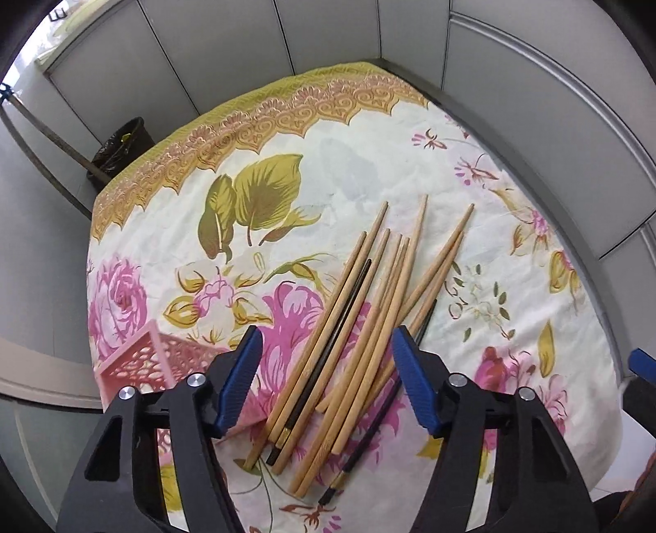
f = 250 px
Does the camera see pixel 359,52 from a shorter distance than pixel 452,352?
No.

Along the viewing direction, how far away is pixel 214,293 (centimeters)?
22.5

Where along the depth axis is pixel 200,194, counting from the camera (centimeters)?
27.3

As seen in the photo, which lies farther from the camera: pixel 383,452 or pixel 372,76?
pixel 372,76

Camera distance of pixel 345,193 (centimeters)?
24.6

